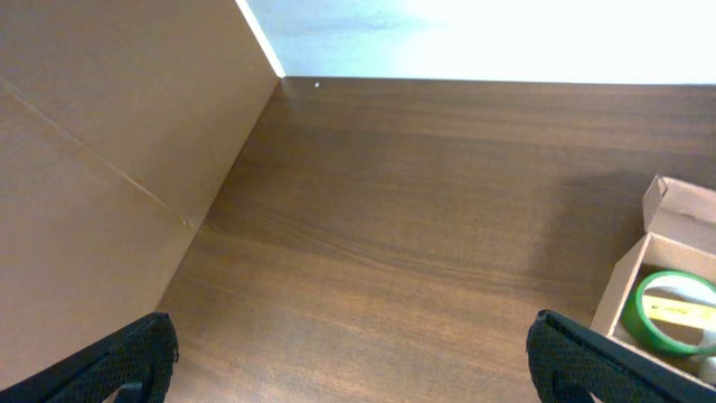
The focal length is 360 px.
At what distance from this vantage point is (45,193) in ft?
1.506

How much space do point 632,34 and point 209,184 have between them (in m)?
0.775

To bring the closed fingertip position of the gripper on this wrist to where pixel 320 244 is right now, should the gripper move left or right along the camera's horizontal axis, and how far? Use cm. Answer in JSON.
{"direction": "left", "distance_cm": 6.5}

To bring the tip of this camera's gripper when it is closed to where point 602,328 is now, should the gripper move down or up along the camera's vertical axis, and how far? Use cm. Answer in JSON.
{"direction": "down", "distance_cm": 10.9}

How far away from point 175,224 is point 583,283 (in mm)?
662

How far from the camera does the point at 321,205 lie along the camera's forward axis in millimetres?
663

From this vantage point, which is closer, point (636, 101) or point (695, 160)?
point (695, 160)

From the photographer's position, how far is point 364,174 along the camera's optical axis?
2.217 feet

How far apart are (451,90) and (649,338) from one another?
51.7 centimetres

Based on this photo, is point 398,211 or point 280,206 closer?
point 398,211

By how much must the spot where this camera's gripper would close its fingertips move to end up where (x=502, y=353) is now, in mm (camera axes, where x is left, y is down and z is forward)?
(-188, 162, 375)

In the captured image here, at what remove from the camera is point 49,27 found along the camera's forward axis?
0.440m

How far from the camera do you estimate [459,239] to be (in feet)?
1.852

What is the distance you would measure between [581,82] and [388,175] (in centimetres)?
39.2

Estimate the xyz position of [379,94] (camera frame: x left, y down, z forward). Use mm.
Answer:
(-44, -230, 774)

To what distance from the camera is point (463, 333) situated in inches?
19.48

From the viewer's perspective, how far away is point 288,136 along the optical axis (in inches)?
30.66

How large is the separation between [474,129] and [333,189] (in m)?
0.281

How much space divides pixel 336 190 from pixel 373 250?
0.142 m

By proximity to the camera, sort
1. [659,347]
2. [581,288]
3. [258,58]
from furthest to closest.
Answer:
[258,58]
[581,288]
[659,347]

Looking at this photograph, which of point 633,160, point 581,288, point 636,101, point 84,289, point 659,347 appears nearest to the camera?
point 659,347

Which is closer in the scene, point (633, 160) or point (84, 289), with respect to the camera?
point (84, 289)

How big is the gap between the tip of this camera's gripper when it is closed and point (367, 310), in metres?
0.466

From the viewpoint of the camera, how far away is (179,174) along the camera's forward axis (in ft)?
2.122

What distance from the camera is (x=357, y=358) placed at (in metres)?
0.512

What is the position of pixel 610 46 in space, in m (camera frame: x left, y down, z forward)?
(-0.412, -0.256, 0.591)

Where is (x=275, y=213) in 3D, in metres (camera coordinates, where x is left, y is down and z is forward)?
(0.156, 0.020, 0.681)
